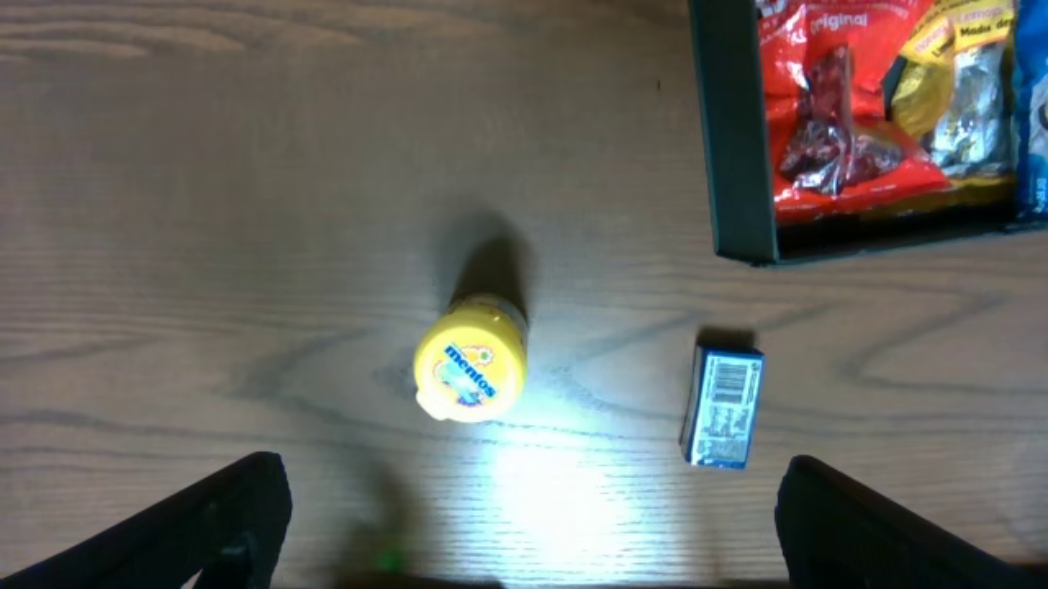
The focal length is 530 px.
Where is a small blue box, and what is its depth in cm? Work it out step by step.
Location: (729, 370)
Endpoints: (712, 466), (730, 351)
Apparent size = sqrt((730 - 712)^2 + (466 - 351)^2) = 116 px
Real size ≈ 7.6 cm
Depth = focal length * real size / apparent size = 530 * 7.6 / 116 = 34.7 cm
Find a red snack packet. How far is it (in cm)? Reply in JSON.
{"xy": [849, 162], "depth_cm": 28.0}
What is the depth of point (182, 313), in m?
0.353
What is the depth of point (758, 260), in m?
0.280
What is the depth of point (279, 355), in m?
0.356
